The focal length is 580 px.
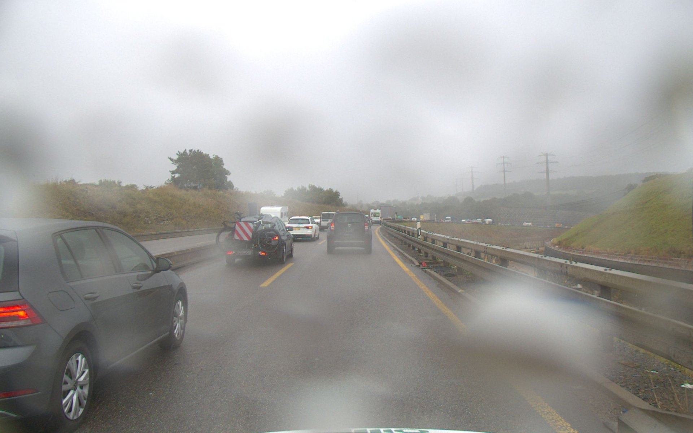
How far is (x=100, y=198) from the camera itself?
51.0 meters

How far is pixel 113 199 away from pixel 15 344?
174 feet

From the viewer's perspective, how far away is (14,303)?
10.8 ft

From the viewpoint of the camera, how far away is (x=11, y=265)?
10.5 feet

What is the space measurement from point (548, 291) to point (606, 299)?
190 centimetres

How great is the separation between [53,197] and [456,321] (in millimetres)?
42982

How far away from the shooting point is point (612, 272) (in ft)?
19.6

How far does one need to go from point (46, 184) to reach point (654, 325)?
48490 millimetres

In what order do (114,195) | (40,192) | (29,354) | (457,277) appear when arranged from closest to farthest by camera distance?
(29,354), (457,277), (40,192), (114,195)

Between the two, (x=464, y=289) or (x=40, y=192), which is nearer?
(x=464, y=289)

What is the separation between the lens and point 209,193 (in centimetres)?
1611

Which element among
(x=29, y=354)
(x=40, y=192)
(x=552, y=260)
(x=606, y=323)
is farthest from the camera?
(x=40, y=192)

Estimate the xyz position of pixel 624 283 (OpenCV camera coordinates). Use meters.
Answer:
(2.69, 0.66, 5.76)

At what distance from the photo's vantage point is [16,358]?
10.5 feet

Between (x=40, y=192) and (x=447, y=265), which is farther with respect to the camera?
(x=40, y=192)

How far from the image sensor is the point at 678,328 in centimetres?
438

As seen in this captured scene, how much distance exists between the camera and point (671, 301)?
16.3 feet

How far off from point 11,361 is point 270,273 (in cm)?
1323

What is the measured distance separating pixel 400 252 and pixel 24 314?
20676 mm

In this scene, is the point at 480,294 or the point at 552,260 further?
the point at 480,294

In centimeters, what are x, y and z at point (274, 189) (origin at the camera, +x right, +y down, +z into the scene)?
(-219, -63, 1653)

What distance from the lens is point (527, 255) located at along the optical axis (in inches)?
348

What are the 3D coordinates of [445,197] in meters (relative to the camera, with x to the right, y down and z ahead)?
(3.21, -0.50, 19.94)
